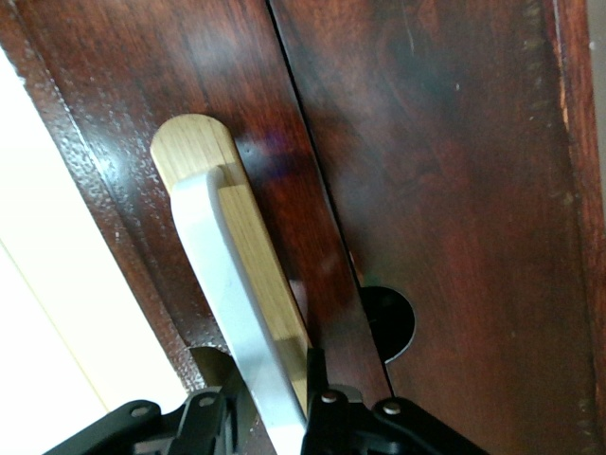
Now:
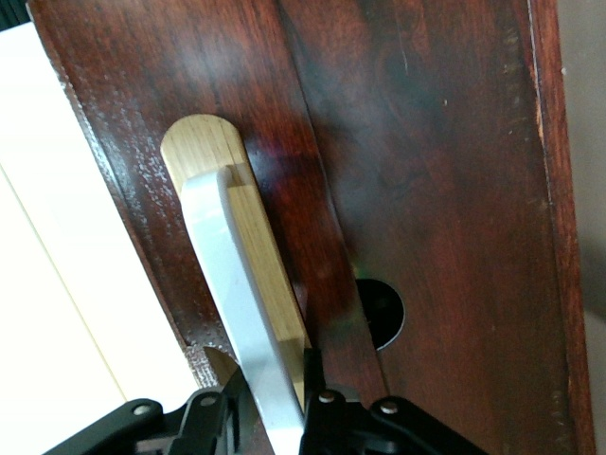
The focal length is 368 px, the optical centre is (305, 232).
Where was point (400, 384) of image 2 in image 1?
[412, 397]
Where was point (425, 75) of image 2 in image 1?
[434, 56]
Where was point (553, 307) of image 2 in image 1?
[578, 309]
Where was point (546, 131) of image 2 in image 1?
[571, 115]
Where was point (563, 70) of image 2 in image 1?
[591, 45]
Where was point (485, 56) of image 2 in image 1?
[502, 31]
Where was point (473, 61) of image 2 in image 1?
[489, 37]
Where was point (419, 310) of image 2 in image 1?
[432, 318]
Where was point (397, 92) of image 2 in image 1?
[402, 76]
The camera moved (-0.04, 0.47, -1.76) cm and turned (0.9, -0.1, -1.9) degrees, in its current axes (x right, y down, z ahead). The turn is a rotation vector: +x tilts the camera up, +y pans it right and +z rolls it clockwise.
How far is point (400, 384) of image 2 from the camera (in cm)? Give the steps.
In image 1: (412, 397)
Lens distortion: small
Without the rotation = (412, 397) rotated by (-0.9, 0.1, 1.9) degrees = (408, 408)
Parallax in y = 408 - 384 = 24 px
Pixels from centre = 408 - 232 = 176 px
Depth = (focal length * move down - pixels from centre * move ahead) / parallax = (368 * 0.47 - 176 * (-1.76)) / 24 = (172.96 - (-309.76)) / 24 = 482.72 / 24 = 20.1 cm
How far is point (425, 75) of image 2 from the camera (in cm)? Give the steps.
In image 1: (434, 56)
Lens distortion: small
Without the rotation = (434, 56) rotated by (-0.9, 0.1, 1.9) degrees = (439, 67)
Parallax in x = 439 - 425 = 14 px
Pixels from centre = 439 - 305 = 134 px
Depth = (focal length * move right - pixels from centre * move ahead) / parallax = (368 * (-0.04) - 134 * (-1.76)) / 14 = (-14.72 - (-235.84)) / 14 = 221.12 / 14 = 15.8 cm
